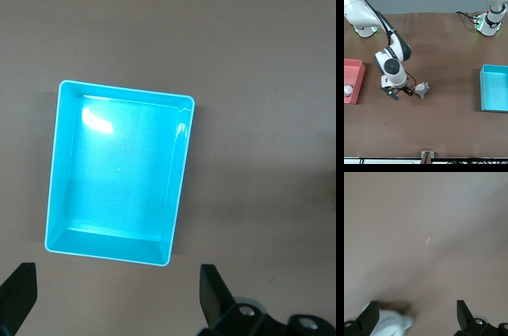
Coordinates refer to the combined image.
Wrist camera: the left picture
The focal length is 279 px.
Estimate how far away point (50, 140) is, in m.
0.59
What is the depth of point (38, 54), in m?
0.57
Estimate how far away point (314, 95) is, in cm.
58.1
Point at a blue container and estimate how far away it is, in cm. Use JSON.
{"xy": [119, 172], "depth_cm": 60.5}
